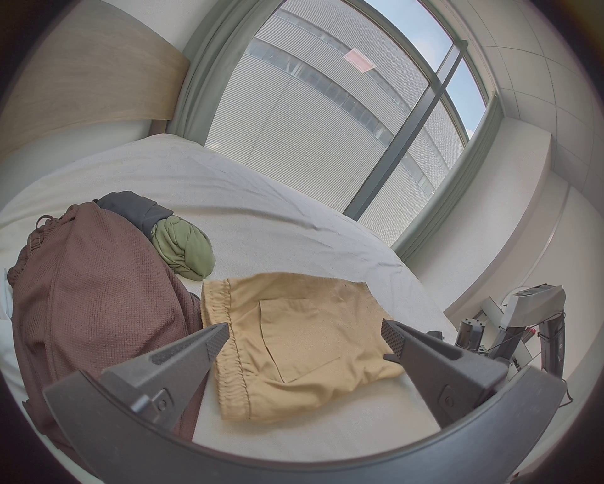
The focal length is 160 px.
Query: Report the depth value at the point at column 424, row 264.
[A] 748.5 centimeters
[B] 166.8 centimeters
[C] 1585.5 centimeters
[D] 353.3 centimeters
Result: B
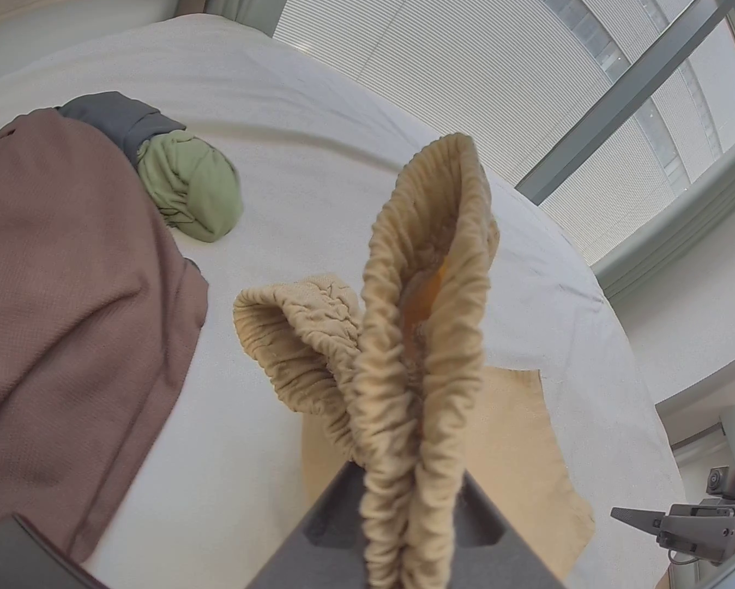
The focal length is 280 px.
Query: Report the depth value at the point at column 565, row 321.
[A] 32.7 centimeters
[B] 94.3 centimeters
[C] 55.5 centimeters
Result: C
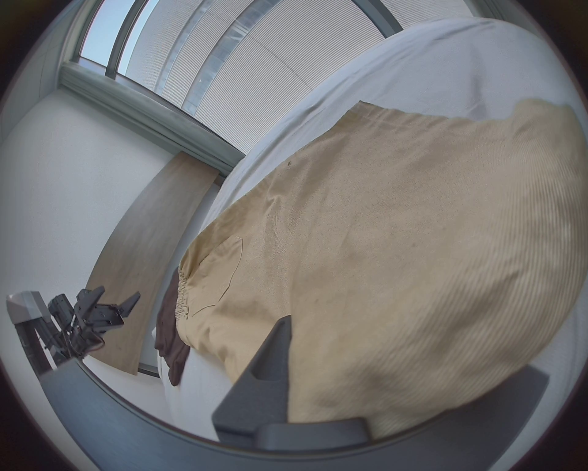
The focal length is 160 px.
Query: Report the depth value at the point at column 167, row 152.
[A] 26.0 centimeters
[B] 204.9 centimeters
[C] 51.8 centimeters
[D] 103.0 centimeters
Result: D
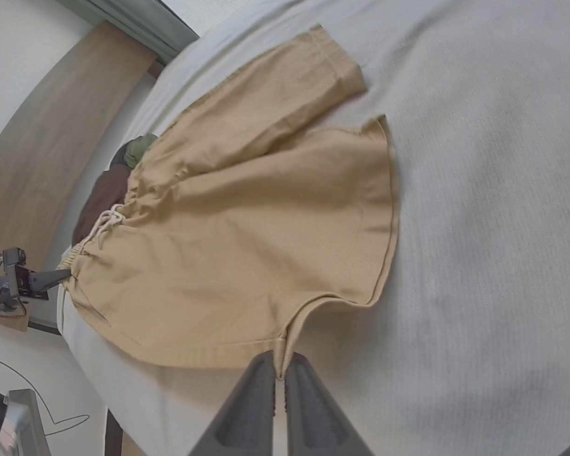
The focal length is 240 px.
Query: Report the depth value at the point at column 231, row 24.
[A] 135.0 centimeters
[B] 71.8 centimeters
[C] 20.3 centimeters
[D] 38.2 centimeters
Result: B
